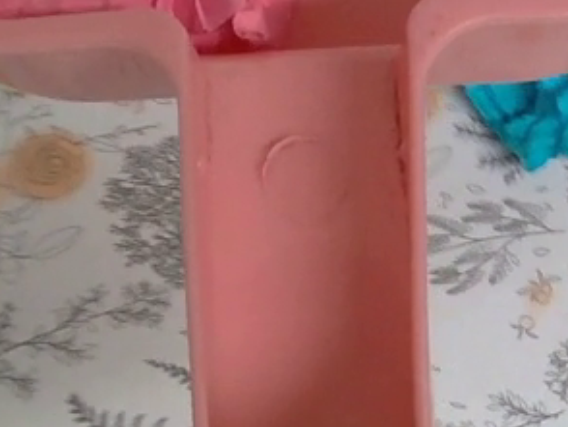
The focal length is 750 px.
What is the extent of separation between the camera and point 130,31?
0.08m

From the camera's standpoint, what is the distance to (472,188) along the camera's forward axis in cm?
30.8

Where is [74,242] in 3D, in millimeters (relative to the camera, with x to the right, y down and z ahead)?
(-78, 11, 282)

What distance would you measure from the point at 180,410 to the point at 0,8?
0.607 feet

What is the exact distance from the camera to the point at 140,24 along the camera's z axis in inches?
3.16

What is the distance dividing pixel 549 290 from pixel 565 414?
0.05 metres

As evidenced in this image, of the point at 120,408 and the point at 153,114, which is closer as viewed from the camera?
the point at 120,408

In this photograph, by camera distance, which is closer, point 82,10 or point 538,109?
point 82,10

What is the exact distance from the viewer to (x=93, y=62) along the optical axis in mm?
86

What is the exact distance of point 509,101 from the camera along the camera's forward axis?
0.31 m

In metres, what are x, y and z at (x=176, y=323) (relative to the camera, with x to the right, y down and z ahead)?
(-0.039, 0.040, 0.277)

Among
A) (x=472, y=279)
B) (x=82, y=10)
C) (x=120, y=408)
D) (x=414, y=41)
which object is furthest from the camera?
(x=472, y=279)

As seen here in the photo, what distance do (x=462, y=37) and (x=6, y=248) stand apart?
0.765ft

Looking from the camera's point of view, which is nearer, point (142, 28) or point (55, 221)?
point (142, 28)

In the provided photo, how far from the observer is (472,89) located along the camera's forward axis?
308 millimetres

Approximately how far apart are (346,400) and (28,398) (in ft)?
0.69

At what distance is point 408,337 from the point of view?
8.0cm

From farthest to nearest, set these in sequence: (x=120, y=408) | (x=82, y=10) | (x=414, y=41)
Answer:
(x=120, y=408) > (x=82, y=10) > (x=414, y=41)

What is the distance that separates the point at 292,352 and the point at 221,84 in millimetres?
31

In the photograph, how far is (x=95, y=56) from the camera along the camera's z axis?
0.08 m

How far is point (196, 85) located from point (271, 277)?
0.074ft

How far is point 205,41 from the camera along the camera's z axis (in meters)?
0.11

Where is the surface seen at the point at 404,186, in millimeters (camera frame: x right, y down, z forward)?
(13, -3, 82)
